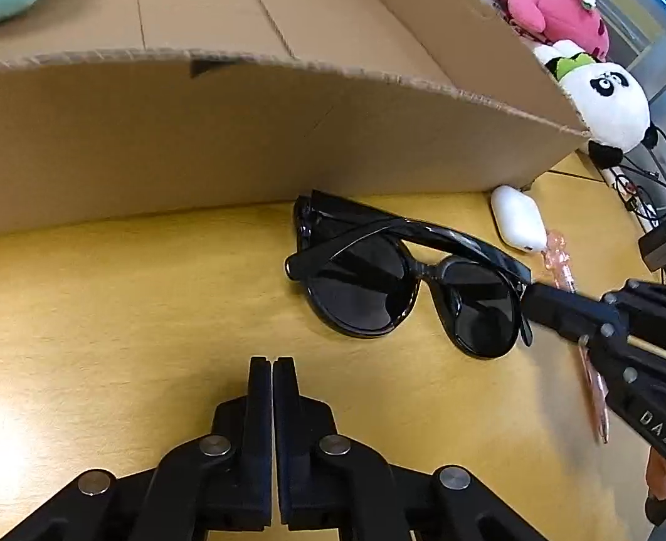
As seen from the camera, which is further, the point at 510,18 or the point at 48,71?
the point at 510,18

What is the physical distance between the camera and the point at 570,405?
0.21 m

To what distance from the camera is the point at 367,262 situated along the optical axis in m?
0.16

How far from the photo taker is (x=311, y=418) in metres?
0.09

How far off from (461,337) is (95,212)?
0.17 metres

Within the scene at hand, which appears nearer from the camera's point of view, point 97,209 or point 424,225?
point 97,209

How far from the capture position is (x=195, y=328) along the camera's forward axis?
12.7cm

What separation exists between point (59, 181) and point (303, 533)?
0.14 m

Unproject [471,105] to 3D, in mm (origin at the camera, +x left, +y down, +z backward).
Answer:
(-52, -58, -123)

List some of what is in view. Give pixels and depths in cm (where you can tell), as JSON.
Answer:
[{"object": "panda plush", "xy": [603, 97]}, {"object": "low cardboard box", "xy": [145, 135], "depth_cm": 8.6}, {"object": "pink plush", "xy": [553, 3]}]

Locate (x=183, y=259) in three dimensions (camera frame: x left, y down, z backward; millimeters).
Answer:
(55, -4, -136)

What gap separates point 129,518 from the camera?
2.23 inches

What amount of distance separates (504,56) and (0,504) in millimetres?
397

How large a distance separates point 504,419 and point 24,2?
0.35 metres

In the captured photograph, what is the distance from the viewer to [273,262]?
0.15 m

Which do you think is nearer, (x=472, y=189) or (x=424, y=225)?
(x=424, y=225)

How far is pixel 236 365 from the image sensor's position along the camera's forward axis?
12.8cm

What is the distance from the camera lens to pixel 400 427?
5.78 inches
